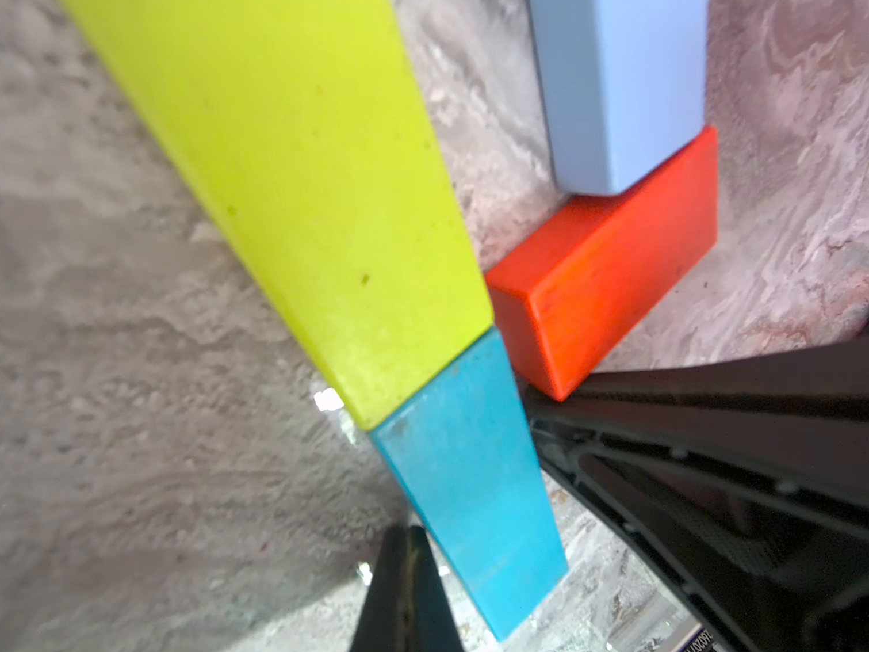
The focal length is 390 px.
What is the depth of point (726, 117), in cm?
11.0
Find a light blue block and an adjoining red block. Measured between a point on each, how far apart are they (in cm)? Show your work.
Light blue block: pixel (454, 442), depth ≈ 7.3 cm
Adjoining red block: pixel (580, 281), depth ≈ 7.7 cm
Offset in the image plane ≈ 3.8 cm
Depth offset = 7.7 - 7.3 = 0.4 cm
Total distance = √(offset in the image plane² + depth offset²) = √(3.8² + 0.4²) = 3.8 cm
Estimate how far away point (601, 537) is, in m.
0.158
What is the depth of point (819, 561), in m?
0.075
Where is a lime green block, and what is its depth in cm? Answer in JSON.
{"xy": [266, 77], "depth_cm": 4.2}
